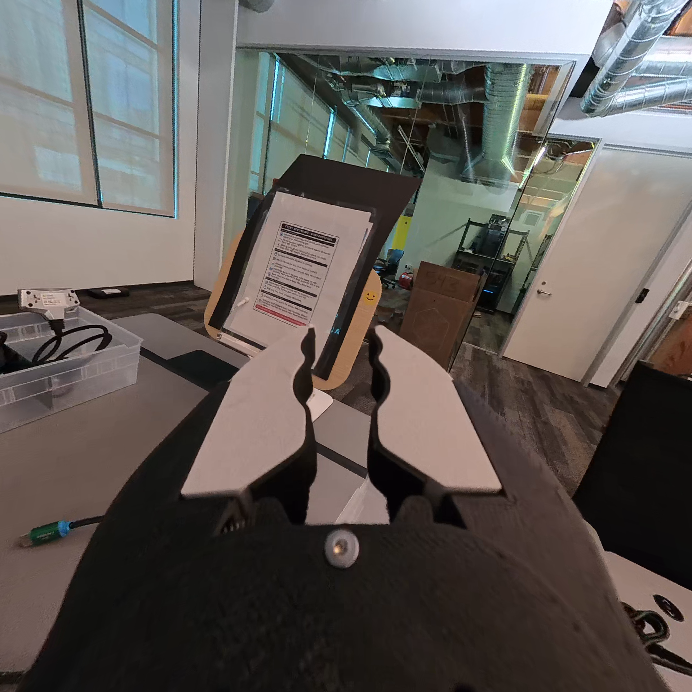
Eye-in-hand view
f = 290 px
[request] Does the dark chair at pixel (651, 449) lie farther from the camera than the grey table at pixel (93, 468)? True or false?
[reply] True
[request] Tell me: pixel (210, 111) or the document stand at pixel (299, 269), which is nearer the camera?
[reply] document stand at pixel (299, 269)
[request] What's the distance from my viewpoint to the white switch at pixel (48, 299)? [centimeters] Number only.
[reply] 56.5
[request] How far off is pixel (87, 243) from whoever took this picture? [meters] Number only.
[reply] 2.535
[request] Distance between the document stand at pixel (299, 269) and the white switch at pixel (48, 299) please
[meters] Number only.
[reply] 0.496
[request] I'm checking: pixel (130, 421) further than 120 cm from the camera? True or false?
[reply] False
